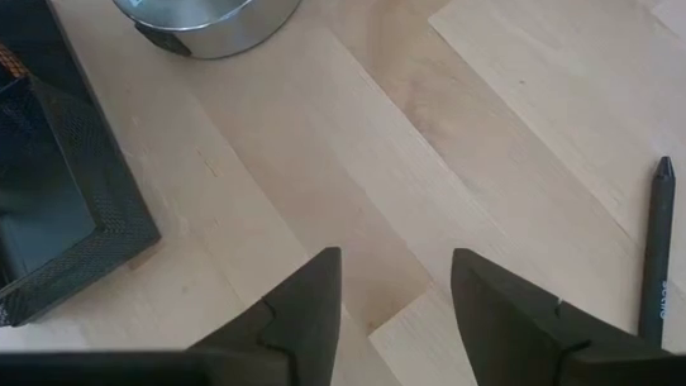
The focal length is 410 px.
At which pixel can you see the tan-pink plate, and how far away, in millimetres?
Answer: I don't see a tan-pink plate.
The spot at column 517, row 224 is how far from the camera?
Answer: That's 212 mm.
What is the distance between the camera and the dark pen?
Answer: 191 mm, roughly.
